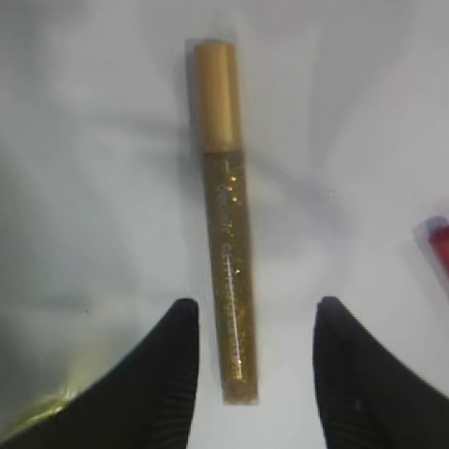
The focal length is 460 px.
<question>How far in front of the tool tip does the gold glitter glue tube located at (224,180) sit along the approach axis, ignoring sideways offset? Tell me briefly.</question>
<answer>About 1.6 inches, forward only.</answer>
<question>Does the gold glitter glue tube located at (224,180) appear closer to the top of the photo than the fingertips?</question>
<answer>Yes.</answer>
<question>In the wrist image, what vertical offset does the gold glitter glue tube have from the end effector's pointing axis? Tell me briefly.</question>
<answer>A correction of 1.1 inches up.</answer>
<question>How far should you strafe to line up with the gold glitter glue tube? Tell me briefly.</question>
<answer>Roughly 0.4 inches left.</answer>
